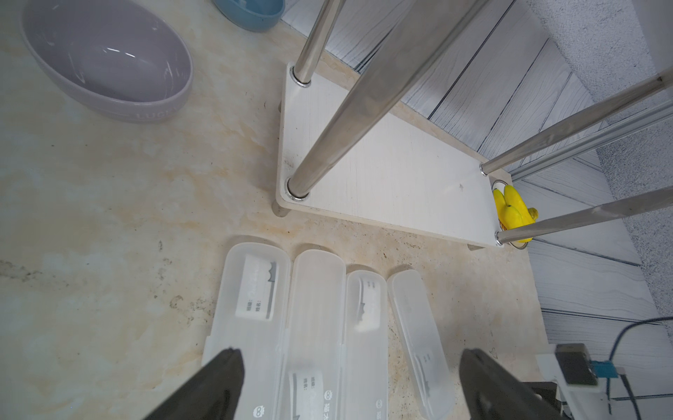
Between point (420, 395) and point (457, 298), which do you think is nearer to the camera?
point (420, 395)

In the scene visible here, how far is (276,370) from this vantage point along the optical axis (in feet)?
0.876

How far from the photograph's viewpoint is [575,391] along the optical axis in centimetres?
24.5

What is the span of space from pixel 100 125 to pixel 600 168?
1085 mm

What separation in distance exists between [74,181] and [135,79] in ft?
0.385

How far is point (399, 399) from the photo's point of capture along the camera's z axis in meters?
0.346

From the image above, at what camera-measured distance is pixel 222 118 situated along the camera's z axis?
1.024 feet

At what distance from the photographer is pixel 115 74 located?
24.6 cm

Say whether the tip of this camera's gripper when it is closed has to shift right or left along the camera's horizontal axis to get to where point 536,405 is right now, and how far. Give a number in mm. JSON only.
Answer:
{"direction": "right", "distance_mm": 51}

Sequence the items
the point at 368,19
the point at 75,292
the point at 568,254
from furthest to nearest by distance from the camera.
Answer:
the point at 568,254 > the point at 368,19 > the point at 75,292

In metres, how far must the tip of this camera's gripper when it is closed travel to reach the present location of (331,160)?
0.151

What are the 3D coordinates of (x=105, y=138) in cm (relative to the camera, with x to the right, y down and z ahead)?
(-24.4, -8.0, 24.0)

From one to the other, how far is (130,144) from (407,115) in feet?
1.678

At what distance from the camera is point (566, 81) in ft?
1.842

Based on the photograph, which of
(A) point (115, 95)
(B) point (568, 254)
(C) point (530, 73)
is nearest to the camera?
(A) point (115, 95)

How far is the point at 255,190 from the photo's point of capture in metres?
0.312

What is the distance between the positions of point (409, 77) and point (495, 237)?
476mm

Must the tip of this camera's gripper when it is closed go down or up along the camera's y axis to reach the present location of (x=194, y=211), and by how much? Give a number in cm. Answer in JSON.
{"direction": "up", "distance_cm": 6.2}

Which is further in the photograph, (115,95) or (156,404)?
(115,95)

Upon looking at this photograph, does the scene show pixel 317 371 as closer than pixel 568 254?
Yes

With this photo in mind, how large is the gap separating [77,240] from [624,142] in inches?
44.40

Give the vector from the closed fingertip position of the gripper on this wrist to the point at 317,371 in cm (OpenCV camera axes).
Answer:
(-3.4, 12.1, 19.2)

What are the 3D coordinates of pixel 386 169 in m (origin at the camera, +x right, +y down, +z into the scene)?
(0.066, -0.078, 0.371)

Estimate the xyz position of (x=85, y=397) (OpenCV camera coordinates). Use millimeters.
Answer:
(-210, 131, 189)

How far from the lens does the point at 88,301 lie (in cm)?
20.4

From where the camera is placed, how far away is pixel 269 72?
37.3 centimetres

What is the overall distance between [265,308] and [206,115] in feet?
0.787
